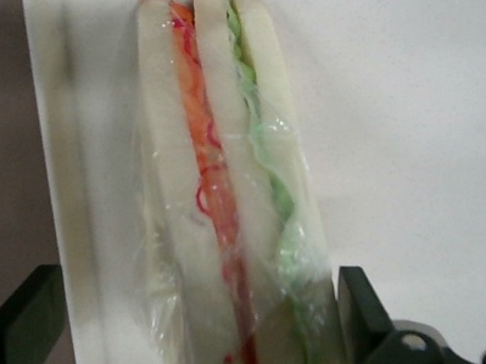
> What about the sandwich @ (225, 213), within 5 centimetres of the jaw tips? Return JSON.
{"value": true}
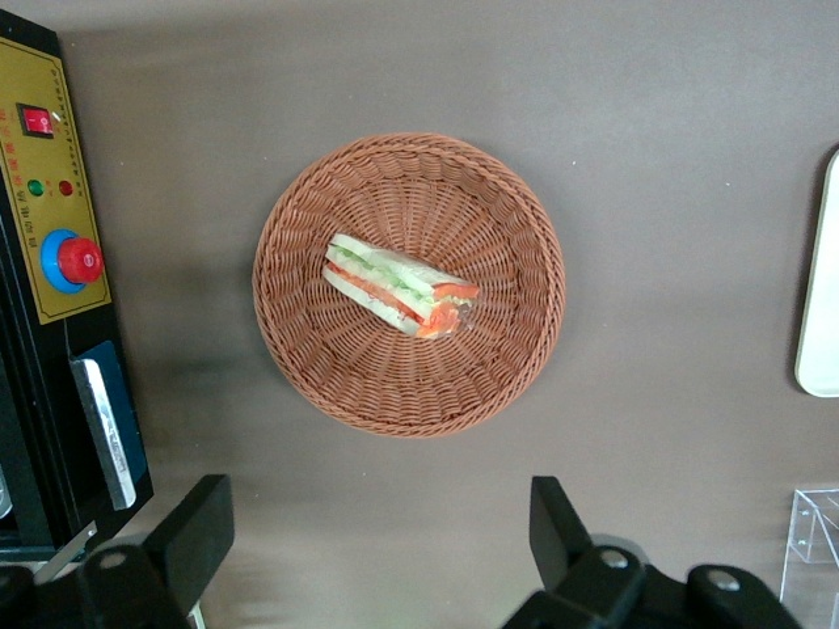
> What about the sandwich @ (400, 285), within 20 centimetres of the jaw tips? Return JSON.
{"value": false}
